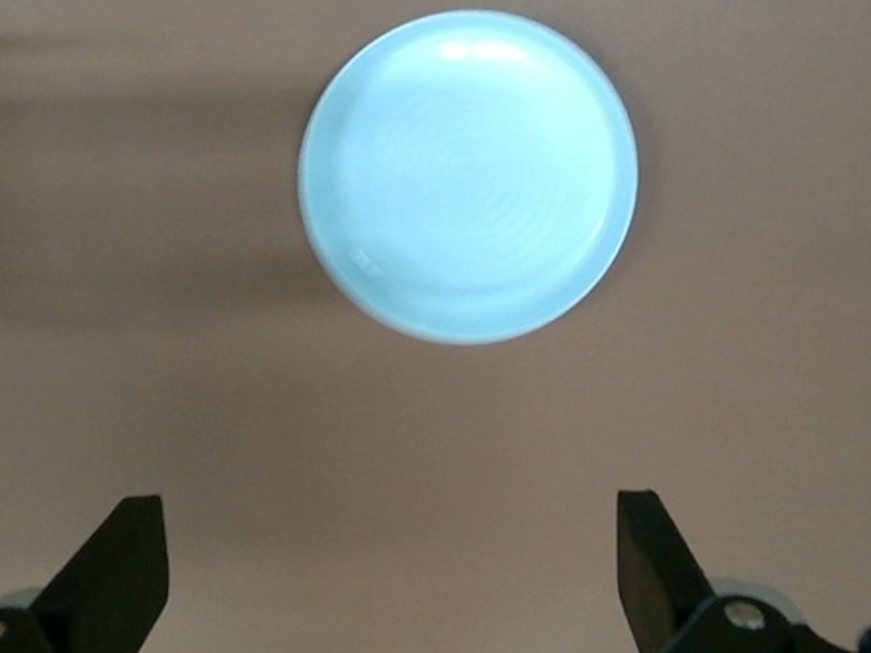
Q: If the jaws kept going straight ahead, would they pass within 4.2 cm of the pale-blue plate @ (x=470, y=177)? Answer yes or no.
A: no
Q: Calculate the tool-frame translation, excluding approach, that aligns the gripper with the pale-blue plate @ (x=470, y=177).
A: 2.9 cm right, then 5.7 cm up
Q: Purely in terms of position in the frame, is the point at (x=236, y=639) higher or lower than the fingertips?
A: lower
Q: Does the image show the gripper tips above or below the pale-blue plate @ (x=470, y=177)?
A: below
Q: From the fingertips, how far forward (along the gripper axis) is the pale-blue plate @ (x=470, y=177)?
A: 27.7 cm
